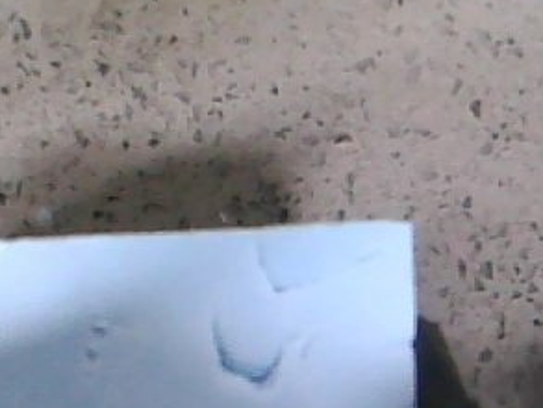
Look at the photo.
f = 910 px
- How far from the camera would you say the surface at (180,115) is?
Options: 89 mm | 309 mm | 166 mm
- 166 mm
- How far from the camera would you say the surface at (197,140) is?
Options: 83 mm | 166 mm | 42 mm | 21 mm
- 166 mm
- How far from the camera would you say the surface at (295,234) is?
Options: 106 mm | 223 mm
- 106 mm
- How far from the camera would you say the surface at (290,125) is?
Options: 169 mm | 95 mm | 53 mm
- 169 mm
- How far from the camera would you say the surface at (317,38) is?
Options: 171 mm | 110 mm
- 171 mm
